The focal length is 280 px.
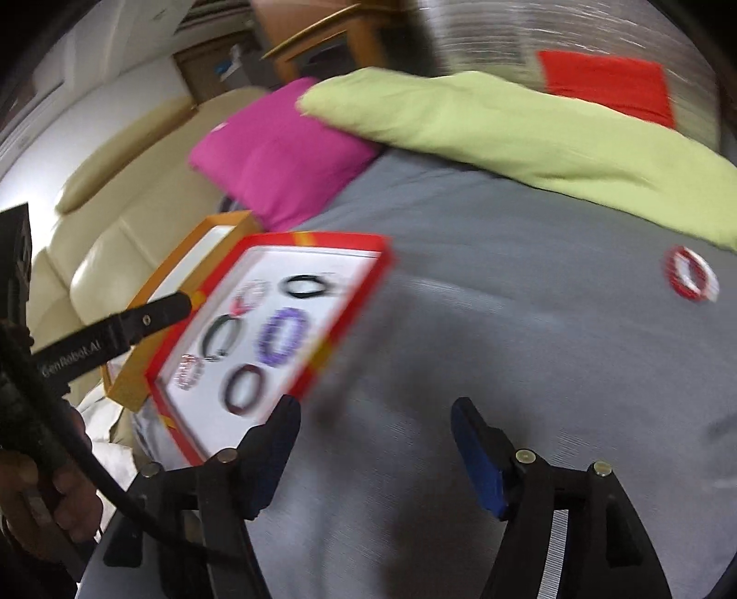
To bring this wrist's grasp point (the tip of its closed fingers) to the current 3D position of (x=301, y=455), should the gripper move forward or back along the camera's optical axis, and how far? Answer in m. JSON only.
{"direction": "forward", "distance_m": 0.053}

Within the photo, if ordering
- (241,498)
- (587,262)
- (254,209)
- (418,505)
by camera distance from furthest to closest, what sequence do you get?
(254,209) > (587,262) > (418,505) > (241,498)

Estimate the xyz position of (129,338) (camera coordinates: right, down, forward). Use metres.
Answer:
(-0.116, 0.007, 0.097)

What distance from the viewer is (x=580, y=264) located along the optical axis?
0.677 ft

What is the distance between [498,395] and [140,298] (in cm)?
58.9

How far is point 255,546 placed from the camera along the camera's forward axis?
0.469ft

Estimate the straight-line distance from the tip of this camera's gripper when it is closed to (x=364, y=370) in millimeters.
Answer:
83

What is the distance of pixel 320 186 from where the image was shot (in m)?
0.41

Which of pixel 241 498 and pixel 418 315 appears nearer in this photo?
pixel 241 498

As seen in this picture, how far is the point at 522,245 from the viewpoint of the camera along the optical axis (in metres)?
0.24

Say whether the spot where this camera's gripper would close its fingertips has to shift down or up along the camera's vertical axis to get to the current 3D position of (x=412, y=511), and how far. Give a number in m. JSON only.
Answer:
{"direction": "down", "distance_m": 0.073}

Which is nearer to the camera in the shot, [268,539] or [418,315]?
[268,539]

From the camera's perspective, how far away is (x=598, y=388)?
142 millimetres

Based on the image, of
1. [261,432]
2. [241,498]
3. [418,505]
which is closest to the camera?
[241,498]

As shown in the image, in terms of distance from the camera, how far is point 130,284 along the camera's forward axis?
1.409ft

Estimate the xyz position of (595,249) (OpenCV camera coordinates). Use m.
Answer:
(0.220, -0.075, 0.209)

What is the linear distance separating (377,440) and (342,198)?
1.210 feet

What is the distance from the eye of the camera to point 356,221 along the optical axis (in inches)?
13.95

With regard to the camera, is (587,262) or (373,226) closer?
(587,262)

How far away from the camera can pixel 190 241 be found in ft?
1.54

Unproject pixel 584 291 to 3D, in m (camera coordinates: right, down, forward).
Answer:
(0.179, -0.028, 0.189)

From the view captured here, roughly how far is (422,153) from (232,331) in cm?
38.7

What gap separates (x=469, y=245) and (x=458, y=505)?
231 millimetres

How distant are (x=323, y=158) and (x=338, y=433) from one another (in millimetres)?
419

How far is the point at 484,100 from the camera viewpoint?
11.03 inches

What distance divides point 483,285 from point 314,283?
0.557 ft

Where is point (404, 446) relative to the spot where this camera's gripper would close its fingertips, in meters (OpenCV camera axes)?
(0.019, 0.040, 0.037)
